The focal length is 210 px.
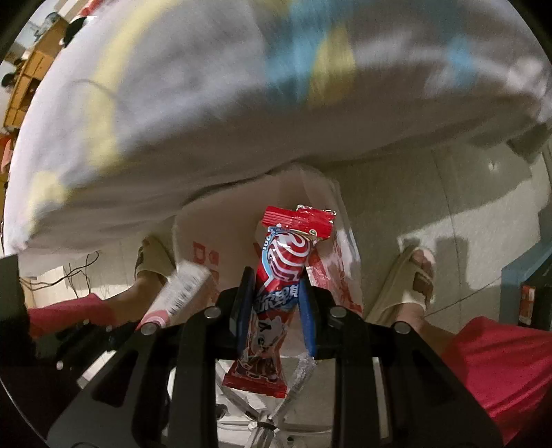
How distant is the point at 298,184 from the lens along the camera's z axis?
0.266 meters

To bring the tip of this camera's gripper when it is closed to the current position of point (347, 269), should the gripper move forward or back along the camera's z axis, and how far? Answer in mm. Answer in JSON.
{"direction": "forward", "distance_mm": 107}

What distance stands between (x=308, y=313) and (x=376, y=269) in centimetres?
40.9

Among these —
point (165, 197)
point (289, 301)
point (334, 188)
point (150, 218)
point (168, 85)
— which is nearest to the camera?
point (168, 85)

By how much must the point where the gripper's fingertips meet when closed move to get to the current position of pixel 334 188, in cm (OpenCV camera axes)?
(6.7, -7.5, 11.1)

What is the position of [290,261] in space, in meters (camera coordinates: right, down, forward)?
(0.007, 0.020, 0.106)

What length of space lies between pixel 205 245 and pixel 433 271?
0.465 metres

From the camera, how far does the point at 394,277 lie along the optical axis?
38.7 cm

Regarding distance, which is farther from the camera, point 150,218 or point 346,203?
point 346,203

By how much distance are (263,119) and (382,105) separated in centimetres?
5.2

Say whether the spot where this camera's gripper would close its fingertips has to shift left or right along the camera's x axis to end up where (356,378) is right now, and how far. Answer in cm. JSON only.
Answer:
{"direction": "right", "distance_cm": 2.1}

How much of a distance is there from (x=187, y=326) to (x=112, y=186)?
0.251 feet

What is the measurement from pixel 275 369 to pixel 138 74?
0.149 m

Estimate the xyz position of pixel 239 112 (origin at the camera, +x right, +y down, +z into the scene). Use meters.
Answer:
(-0.012, -0.036, 0.063)

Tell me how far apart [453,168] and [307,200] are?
423mm

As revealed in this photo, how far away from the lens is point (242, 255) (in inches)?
16.89

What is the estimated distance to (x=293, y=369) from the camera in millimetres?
443

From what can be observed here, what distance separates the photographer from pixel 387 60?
0.049 m

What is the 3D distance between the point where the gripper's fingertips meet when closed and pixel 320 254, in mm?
307

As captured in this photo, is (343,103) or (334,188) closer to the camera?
(343,103)

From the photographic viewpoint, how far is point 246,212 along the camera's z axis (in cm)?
35.4

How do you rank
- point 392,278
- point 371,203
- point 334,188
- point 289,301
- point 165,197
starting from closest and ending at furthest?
point 289,301 → point 165,197 → point 334,188 → point 392,278 → point 371,203

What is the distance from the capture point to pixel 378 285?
1.378 ft

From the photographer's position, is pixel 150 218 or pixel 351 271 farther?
pixel 150 218

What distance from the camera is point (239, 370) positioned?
100 mm

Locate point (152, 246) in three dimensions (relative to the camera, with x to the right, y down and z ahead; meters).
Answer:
(-0.345, 0.071, 0.517)

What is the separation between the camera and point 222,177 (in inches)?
7.75
